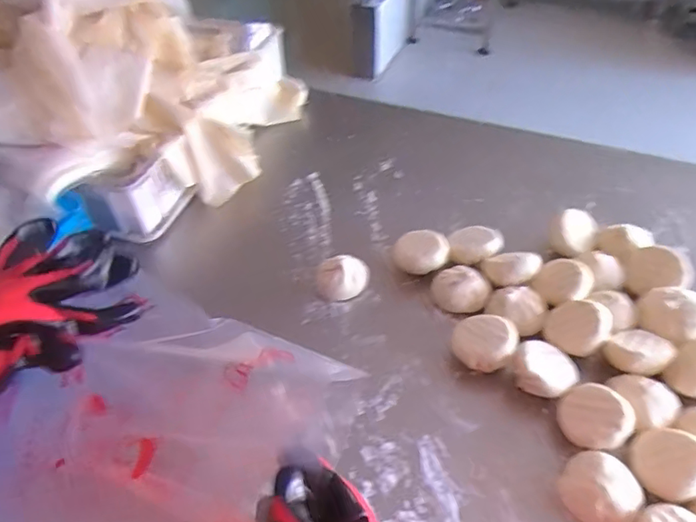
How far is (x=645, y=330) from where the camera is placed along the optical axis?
68.3 centimetres

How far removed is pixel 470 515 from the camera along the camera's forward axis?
1.829 ft

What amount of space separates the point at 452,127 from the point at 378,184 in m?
0.239

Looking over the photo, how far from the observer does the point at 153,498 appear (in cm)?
37.9

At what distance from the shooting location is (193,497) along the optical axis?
0.373 m

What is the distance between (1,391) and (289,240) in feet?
1.692

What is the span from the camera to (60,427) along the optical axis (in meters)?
0.399

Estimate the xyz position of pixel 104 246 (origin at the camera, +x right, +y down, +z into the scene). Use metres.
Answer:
(-0.214, -0.013, 0.451)

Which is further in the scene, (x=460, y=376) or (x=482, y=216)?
(x=482, y=216)

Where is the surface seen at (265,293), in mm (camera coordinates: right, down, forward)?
(-126, 50, 786)

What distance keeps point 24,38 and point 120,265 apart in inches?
25.99

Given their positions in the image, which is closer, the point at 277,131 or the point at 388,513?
the point at 388,513

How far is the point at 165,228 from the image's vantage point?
86.7 cm

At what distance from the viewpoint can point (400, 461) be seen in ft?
1.959

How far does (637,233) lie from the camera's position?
797 mm

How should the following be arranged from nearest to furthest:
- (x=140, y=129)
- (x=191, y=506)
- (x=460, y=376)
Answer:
(x=191, y=506), (x=460, y=376), (x=140, y=129)

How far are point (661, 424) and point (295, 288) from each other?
49.5 centimetres

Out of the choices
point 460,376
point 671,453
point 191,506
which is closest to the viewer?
point 191,506

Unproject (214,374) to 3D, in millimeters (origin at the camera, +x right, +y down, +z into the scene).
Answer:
(-94, 80, 363)

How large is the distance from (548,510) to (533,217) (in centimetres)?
50.3

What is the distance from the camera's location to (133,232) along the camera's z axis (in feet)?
2.797

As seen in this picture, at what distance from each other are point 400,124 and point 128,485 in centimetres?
88.0

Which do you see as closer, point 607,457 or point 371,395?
point 607,457
